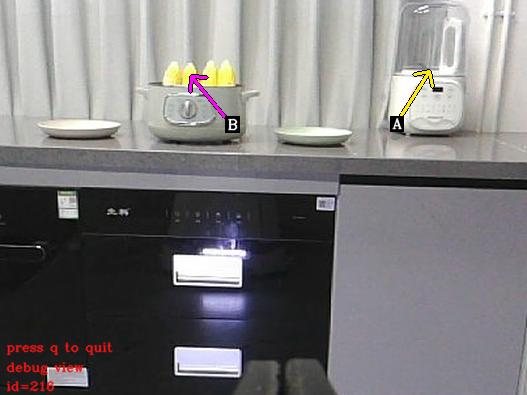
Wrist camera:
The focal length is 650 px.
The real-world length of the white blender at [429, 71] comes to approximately 0.36 meters.
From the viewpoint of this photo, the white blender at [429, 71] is 1.84 meters away.
